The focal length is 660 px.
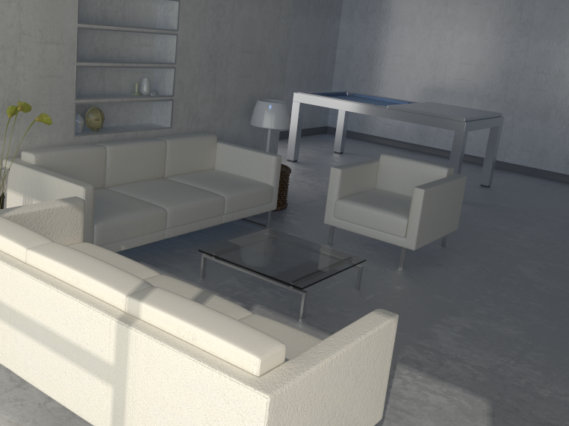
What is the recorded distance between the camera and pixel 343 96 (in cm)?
819

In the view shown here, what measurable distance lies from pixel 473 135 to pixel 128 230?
625 cm

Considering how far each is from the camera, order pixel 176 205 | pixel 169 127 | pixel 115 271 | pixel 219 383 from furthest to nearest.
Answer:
pixel 169 127
pixel 176 205
pixel 115 271
pixel 219 383

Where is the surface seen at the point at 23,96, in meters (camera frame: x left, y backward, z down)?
(1.64, -4.10, -0.73)

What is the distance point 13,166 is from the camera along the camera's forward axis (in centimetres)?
399

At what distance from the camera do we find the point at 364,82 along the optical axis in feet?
32.2

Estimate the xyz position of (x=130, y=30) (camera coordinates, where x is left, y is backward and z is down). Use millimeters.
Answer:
(1098, -4648, -1298)

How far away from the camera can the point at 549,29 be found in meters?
8.23

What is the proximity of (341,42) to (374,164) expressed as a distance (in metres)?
5.16

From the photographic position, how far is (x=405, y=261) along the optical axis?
4847mm

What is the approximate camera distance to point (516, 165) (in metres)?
8.75

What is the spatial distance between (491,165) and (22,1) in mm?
5439

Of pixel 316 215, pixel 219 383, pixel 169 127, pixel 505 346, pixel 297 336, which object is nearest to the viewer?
pixel 219 383

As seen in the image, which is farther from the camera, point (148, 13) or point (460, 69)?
point (460, 69)

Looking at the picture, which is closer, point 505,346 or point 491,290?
point 505,346

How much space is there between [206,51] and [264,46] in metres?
0.78

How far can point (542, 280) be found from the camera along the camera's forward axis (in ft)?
15.7

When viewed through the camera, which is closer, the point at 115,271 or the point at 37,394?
the point at 115,271

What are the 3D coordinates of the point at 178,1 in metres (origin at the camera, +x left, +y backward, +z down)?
(0.81, -4.96, -1.61)

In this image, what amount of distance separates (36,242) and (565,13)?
295 inches

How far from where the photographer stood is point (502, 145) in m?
8.81

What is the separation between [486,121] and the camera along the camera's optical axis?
7079 millimetres

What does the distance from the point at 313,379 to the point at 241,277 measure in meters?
2.23
